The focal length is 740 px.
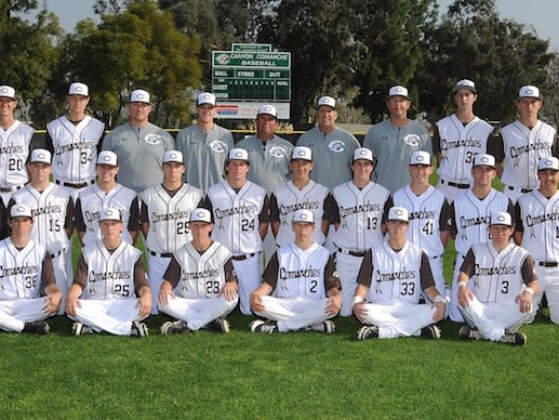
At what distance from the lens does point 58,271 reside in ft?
21.5

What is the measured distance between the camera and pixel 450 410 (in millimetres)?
4521

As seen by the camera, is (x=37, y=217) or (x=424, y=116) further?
(x=424, y=116)

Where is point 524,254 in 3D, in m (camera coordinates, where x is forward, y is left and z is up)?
(6.17, -2.03, -0.37)

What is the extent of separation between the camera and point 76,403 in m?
4.52

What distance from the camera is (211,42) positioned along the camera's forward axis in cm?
5346

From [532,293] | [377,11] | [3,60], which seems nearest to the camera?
[532,293]

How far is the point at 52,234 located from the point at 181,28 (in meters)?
50.6

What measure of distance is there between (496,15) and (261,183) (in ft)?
171

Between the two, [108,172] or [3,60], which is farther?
[3,60]

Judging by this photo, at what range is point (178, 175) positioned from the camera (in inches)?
264

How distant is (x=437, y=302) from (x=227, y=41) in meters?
49.7

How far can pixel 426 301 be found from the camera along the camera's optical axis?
6.35m

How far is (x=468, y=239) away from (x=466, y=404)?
2.23 metres

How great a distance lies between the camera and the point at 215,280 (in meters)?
6.35

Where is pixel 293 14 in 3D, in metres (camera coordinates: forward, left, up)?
(46.19, -0.88, 12.18)

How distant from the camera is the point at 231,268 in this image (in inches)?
252

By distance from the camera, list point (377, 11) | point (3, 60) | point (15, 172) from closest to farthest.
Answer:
1. point (15, 172)
2. point (3, 60)
3. point (377, 11)

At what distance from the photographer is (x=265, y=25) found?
48.6m

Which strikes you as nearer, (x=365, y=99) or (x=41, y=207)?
(x=41, y=207)

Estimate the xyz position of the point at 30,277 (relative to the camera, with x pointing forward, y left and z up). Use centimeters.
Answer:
(620, 210, -57)

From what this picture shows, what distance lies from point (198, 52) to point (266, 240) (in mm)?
42972

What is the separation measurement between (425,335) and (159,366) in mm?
2209
